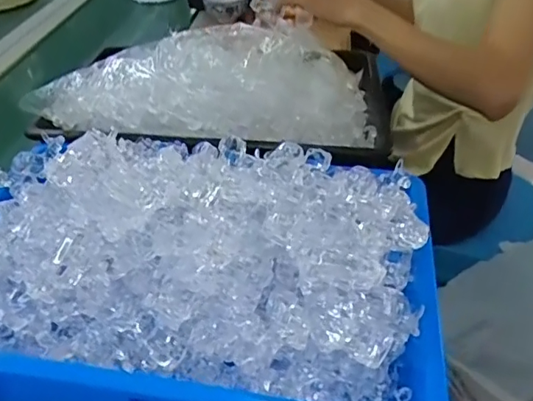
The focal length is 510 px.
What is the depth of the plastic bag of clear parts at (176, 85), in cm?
59.7
